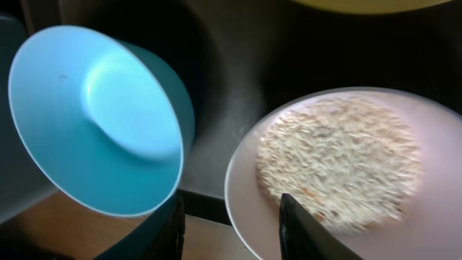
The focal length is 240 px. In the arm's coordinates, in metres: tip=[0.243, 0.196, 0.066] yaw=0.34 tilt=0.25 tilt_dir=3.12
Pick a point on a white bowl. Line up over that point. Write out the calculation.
White bowl: at (424, 238)
Where the gripper would land: (249, 157)
Error right in the image ≈ 0.100 m
Error up in the image ≈ -0.036 m
Image right, in the arm's axes = (cos(yaw), sin(yaw)) = (cos(0.34), sin(0.34)) = (0.943, 0.333)
Image up, in the arm's axes = (-sin(yaw), cos(yaw)) = (-0.333, 0.943)
Move = error right · image right + error up · image up = 0.100 · (0.943, 0.333) + (-0.036) · (-0.333, 0.943) = (0.106, -0.001) m
Target = tip + move = (0.243, 0.196) + (0.106, -0.001) = (0.349, 0.195) m
Distance to move = √(0.106² + (-0.001)²) = 0.106 m
Lined up to begin with (within 0.02 m)? 0.106 ≥ 0.02, so no
